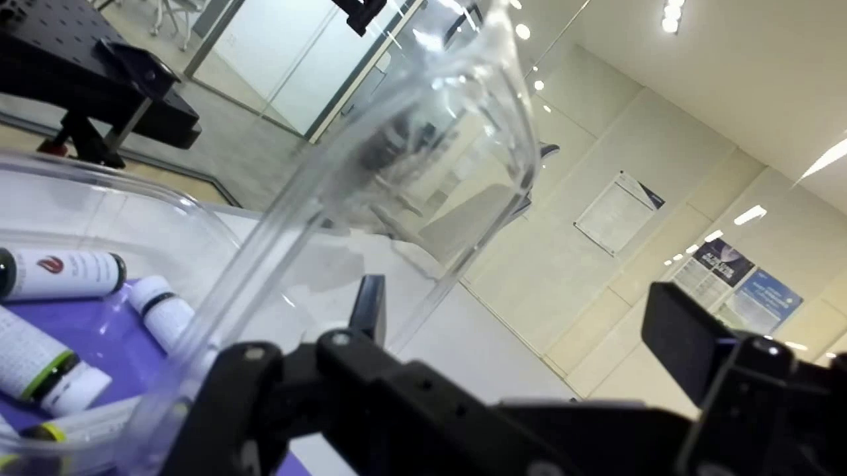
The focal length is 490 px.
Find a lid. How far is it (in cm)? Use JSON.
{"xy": [87, 381], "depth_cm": 19.7}
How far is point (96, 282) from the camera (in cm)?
25.3
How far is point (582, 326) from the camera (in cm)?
412.9
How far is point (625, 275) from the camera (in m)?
4.09
